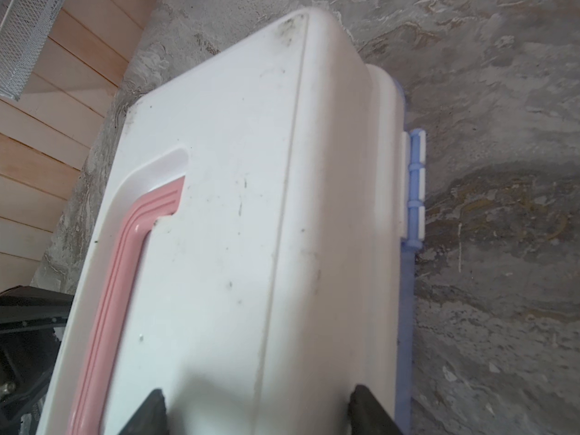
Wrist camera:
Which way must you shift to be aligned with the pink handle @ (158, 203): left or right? Left.
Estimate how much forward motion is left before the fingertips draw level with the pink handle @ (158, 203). Estimated 70 mm.
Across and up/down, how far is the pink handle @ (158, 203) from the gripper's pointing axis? Move the gripper 41 mm left and 34 mm up.
